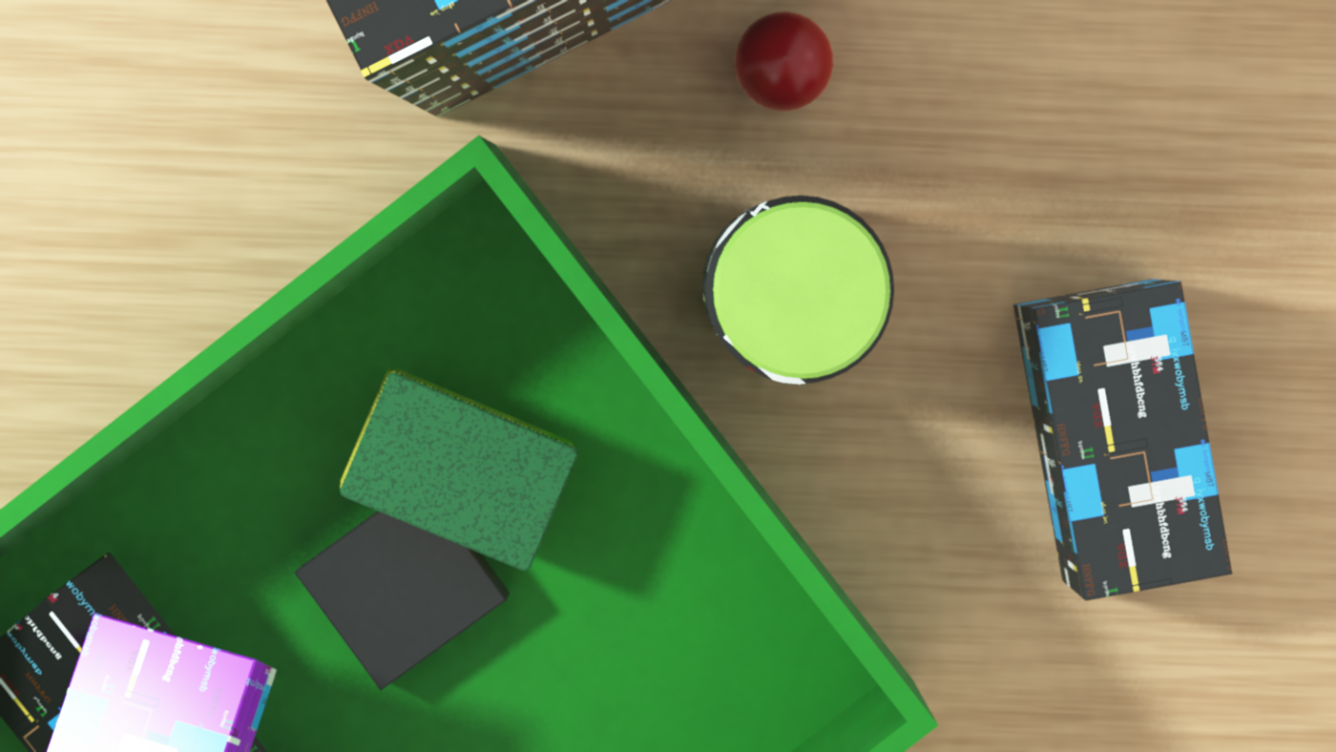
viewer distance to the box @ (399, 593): 1.27 m
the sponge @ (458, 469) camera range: 1.23 m
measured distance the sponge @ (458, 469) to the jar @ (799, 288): 0.18 m
